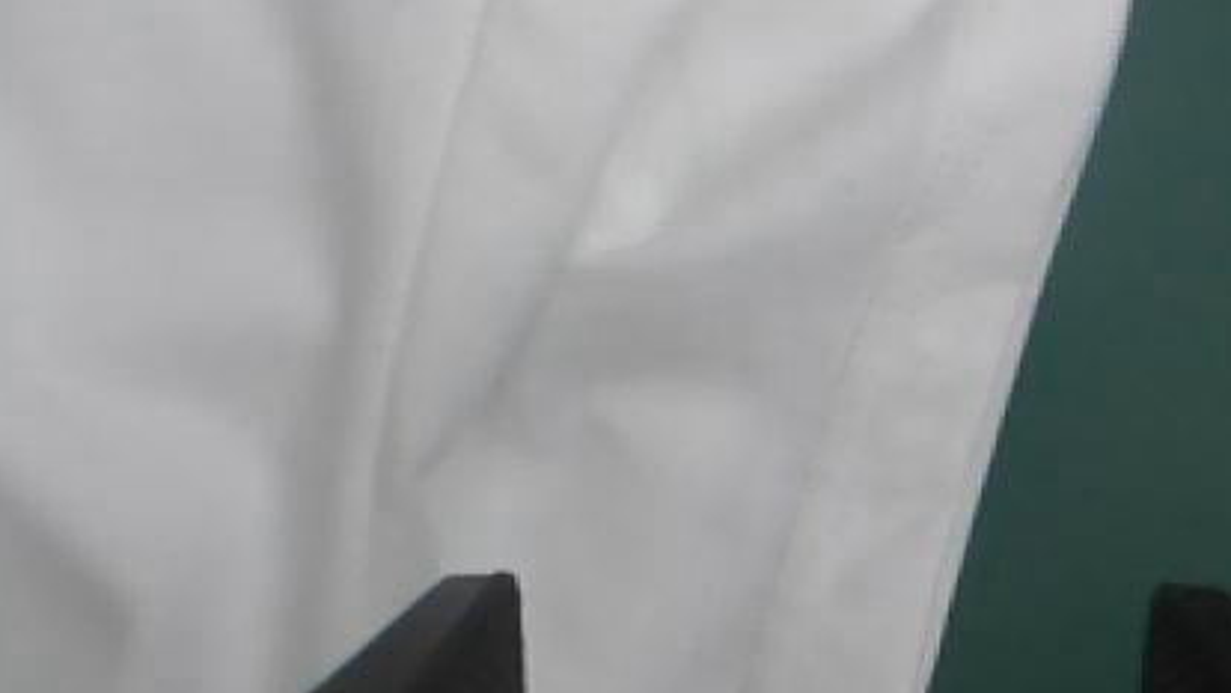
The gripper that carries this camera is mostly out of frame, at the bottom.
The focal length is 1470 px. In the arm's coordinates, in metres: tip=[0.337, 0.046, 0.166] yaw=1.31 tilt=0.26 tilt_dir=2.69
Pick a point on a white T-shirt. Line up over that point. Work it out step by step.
White T-shirt: at (480, 114)
Going straight down, the gripper lands at: (794, 466)
Gap right in the picture ≈ -0.042 m
Gap up in the picture ≈ 0.048 m
Picture right, in the arm's axes = (cos(yaw), sin(yaw)) = (cos(1.31), sin(1.31)) = (0.258, 0.966)
Picture up, in the arm's axes = (-sin(yaw), cos(yaw)) = (-0.966, 0.258)
Move = gap right × picture right + gap up × picture up = -0.042 × (0.258, 0.966) + 0.048 × (-0.966, 0.258) = (-0.057, -0.028) m
Goal = tip + move = (0.337, 0.046) + (-0.057, -0.028) = (0.280, 0.018) m
Distance to move = √((-0.057)² + (-0.028)²) = 0.064 m
Lined up before moving (within 0.02 m)? 0.064 ≥ 0.02, so no
